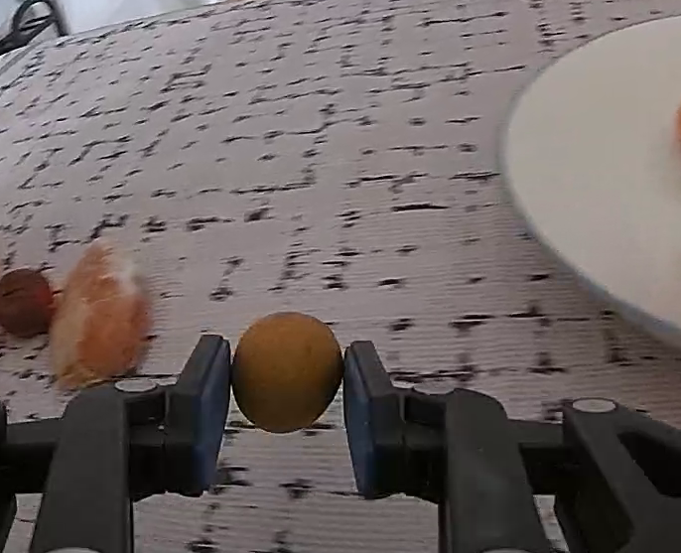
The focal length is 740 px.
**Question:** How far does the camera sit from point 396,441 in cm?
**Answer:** 9.8 cm

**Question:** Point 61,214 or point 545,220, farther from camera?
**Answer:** Point 61,214

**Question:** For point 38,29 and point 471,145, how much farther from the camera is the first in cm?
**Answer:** 146.8 cm

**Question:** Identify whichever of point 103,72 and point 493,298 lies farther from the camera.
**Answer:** Point 103,72

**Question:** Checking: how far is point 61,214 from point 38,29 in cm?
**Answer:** 171.8 cm

